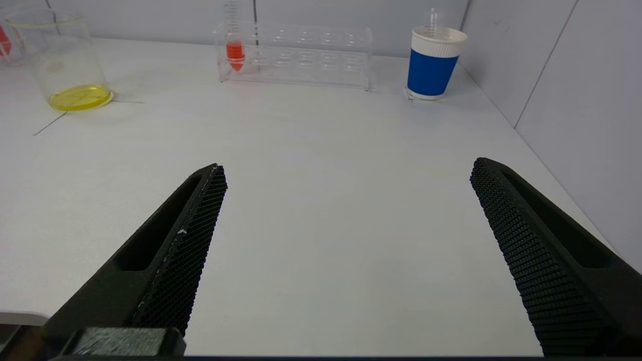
Input: What's the z-distance of the surface at (531,115) from the camera?
Output: 41.3 cm
Input: In three-dimensional space, how far apart are the surface at (239,83) and the surface at (21,78)?
Output: 32.3 cm
Input: whether the surface at (248,304) is farther from the viewer than the surface at (546,118)
Output: No
Input: Could you tell me how far apart the surface at (531,115) and the surface at (546,118) really are?
Output: 2.9 cm
